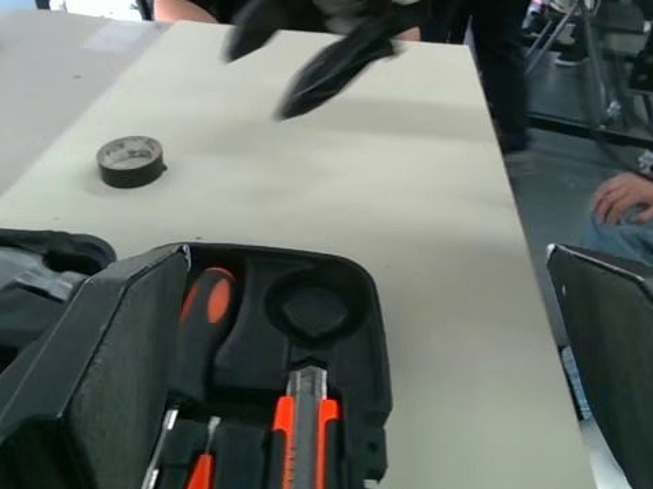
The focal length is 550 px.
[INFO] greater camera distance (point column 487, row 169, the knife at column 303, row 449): point column 487, row 169
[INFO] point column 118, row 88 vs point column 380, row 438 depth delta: 0.33 metres
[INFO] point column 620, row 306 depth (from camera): 0.08 metres
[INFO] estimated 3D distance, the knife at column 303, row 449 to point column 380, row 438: 0.03 metres
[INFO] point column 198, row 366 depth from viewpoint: 0.26 metres
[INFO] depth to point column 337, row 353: 0.27 metres
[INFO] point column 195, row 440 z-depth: 0.23 metres
